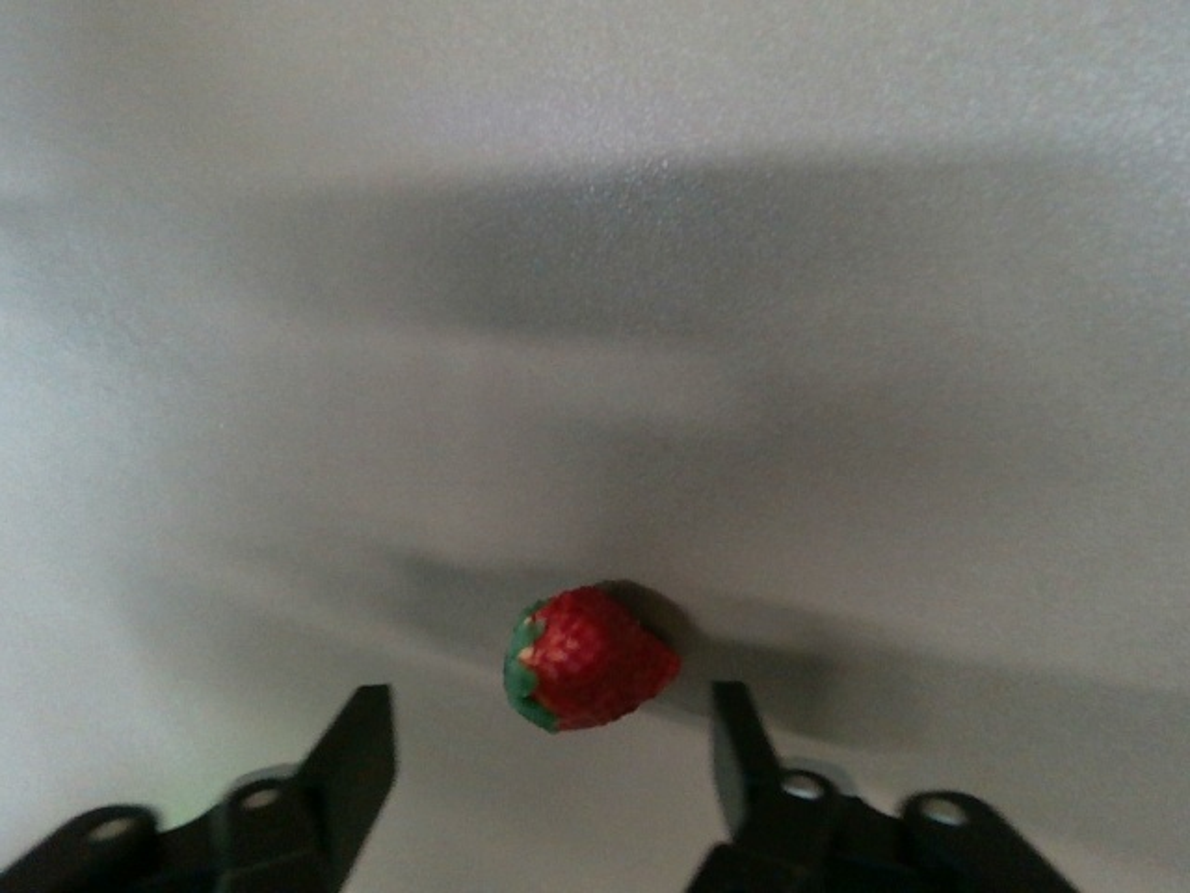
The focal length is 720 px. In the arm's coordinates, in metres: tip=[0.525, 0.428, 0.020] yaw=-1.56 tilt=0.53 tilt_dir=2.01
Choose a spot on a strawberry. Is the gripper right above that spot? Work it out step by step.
Strawberry: pixel (584, 657)
Spot straight below the gripper: (552, 711)
Gap right in the picture ≈ 0.012 m
Gap up in the picture ≈ 0.022 m
Picture right, in the arm's axes = (cos(yaw), sin(yaw)) = (cos(-1.56), sin(-1.56)) = (0.011, -1.000)
Picture up, in the arm's axes = (-sin(yaw), cos(yaw)) = (1.000, 0.011)
Move = gap right × picture right + gap up × picture up = 0.012 × (0.011, -1.000) + 0.022 × (1.000, 0.011) = (0.022, -0.012) m
Goal = tip + move = (0.525, 0.428) + (0.022, -0.012) = (0.547, 0.416) m
Length of the move = √(0.022² + (-0.012)²) = 0.025 m
Lined up (within 0.02 m)? 0.025 ≥ 0.02, so no
